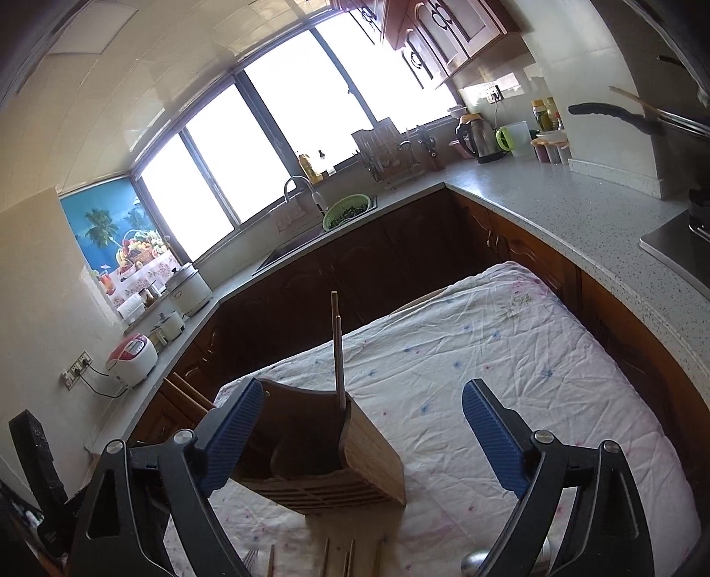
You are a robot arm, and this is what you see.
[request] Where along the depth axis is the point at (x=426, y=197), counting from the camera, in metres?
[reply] Roughly 1.189 m.
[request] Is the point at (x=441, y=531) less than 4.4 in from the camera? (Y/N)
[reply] N
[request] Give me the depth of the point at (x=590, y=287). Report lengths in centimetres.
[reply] That's 34.3 cm.
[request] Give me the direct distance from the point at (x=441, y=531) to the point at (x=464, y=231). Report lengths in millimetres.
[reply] Looks like 1261 mm.
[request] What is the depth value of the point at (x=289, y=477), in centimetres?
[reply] Estimated at 20.7 cm.
